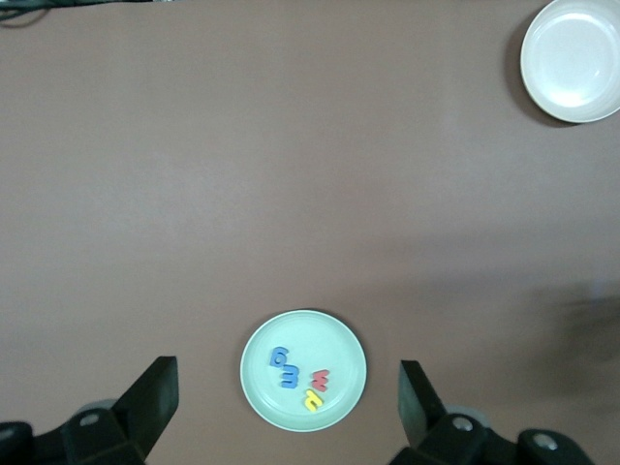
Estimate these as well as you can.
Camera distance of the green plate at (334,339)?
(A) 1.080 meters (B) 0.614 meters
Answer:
B
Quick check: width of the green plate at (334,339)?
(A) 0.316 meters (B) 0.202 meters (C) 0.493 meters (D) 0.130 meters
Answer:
B
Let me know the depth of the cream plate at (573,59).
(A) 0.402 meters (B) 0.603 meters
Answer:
B
